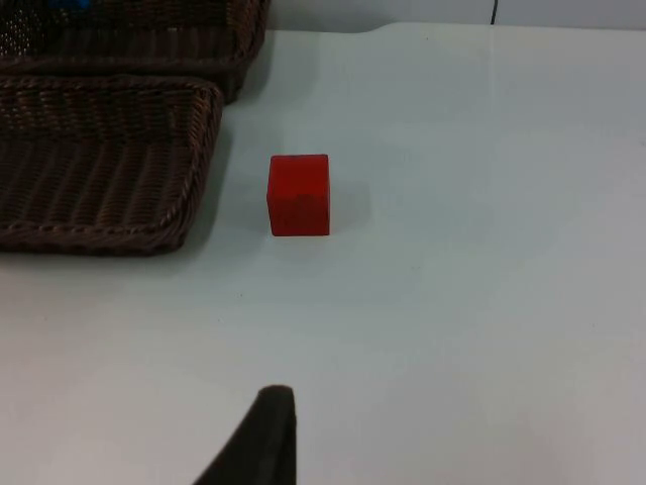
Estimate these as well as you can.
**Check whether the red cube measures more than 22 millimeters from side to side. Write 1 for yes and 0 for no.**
1

